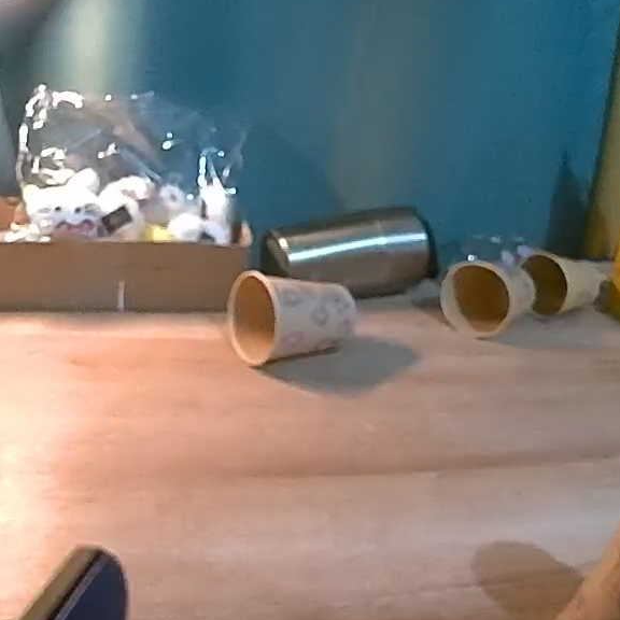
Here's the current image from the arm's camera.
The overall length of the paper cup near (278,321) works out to 10.1 cm.
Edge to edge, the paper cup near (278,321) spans 5.8 cm.
